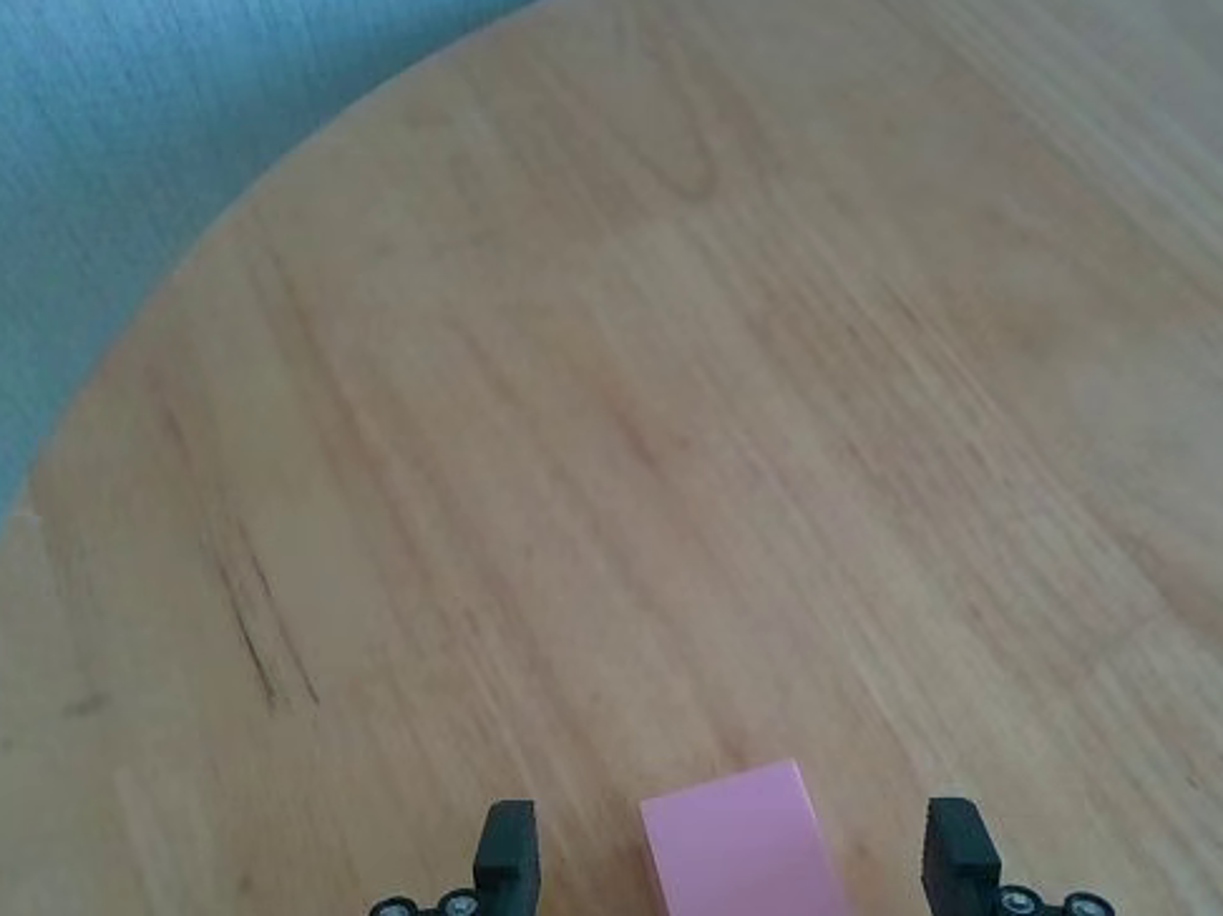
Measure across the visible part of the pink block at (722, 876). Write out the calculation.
Actual size ~ 2.9 cm
Opposite edges: (662, 894), (824, 847)
Size in pixels = sqrt((824 - 662)**2 + (894 - 847)**2) = 169 px
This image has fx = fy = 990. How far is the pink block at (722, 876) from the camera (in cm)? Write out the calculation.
Distance from the camera = focal length * actual size / size in pixels = 990 * 2.9 / 169 = 17.0 cm
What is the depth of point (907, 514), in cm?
24.2
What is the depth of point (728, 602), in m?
0.229
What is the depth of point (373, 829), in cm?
20.3
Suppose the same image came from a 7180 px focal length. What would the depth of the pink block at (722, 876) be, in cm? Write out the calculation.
Distance from the camera = focal length * actual size / size in pixels = 7180 * 2.9 / 169 = 123.2 cm
